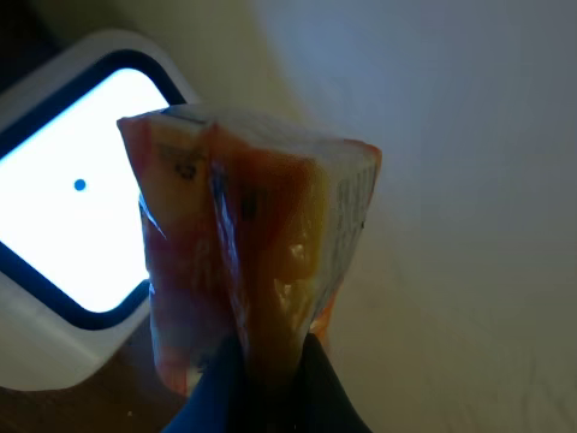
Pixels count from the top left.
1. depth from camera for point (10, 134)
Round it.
About 11 centimetres.
